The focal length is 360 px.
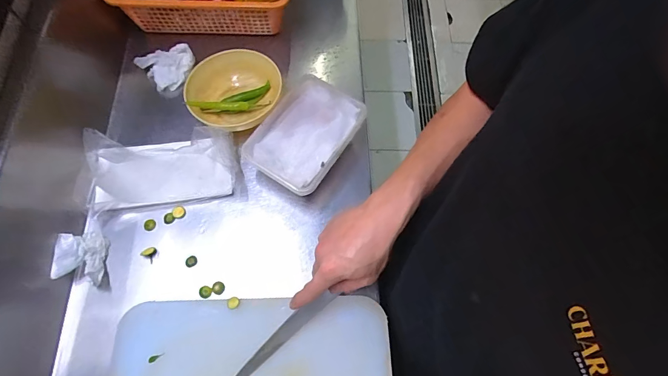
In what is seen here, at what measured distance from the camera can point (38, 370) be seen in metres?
0.47

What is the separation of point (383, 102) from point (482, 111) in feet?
3.89

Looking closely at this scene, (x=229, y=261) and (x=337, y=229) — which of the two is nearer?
(x=337, y=229)

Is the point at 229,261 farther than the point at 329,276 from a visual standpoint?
Yes

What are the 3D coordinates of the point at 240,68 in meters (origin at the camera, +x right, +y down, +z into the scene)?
(-0.158, -0.203, 0.605)

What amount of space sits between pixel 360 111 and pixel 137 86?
0.41 metres

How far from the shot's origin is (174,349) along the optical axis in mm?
440

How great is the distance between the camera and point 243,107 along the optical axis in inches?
22.99

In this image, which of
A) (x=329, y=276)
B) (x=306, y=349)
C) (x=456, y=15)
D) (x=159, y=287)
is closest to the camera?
(x=329, y=276)

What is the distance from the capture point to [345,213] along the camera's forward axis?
0.42 m

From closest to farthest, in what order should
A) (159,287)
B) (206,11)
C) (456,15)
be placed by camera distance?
(159,287) → (206,11) → (456,15)

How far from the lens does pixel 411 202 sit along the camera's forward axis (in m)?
0.40

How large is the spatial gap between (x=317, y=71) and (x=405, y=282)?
1.330 feet

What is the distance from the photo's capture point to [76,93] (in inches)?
24.79

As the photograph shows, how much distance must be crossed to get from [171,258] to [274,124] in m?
0.24

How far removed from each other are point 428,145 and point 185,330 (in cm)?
37.7

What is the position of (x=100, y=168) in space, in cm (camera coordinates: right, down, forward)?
(-30.5, -2.5, 46.6)

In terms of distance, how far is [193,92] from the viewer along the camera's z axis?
1.949 ft

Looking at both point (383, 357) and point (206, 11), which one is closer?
point (383, 357)

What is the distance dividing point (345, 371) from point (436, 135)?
31.4cm

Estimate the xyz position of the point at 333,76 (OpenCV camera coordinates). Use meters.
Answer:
(-0.001, -0.203, 0.652)

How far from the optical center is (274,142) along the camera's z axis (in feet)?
1.74

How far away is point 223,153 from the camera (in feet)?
1.70
